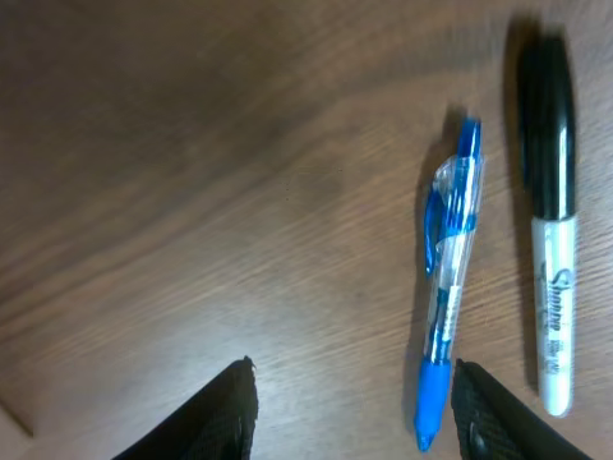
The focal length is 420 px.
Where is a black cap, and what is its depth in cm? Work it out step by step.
Position in the image: (543, 78)
Edge pixels: (542, 36), (552, 218)
Span in pixels = sqrt((552 - 542)^2 + (218 - 36)^2) = 182 px
Physical span: about 5.0 cm
Depth = focal length * physical span / span in pixels = 420 * 5.0 / 182 = 11.5 cm
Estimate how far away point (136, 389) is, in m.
0.211
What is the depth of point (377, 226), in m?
0.144
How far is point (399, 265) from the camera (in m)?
0.150
